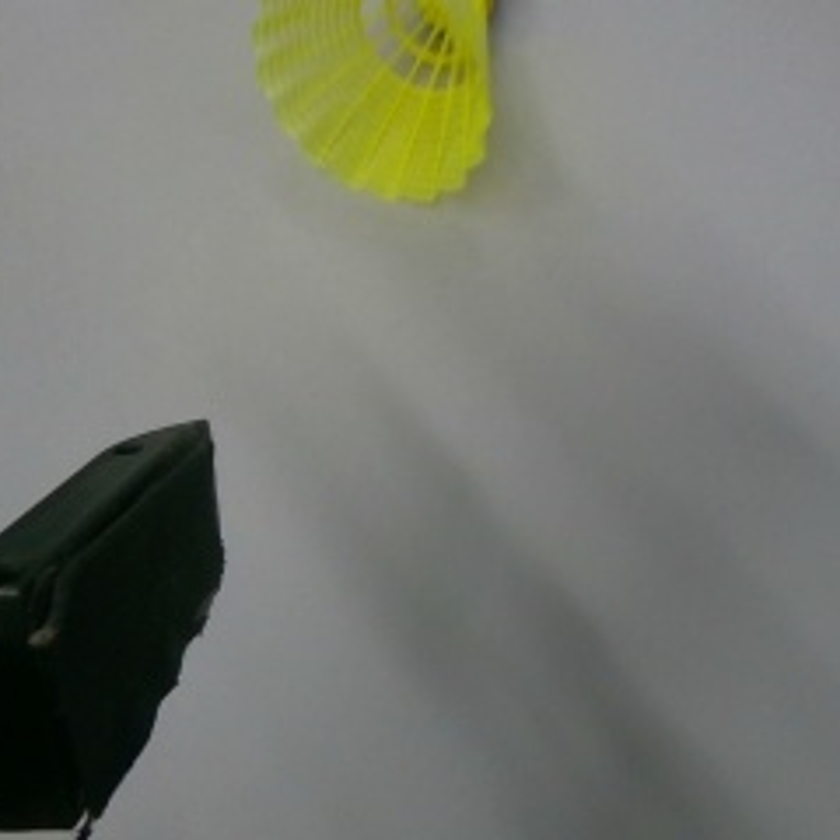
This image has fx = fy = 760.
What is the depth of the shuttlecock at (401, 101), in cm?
20.4
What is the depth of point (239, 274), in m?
0.21
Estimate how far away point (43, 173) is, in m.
0.22
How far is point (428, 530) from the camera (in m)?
0.19
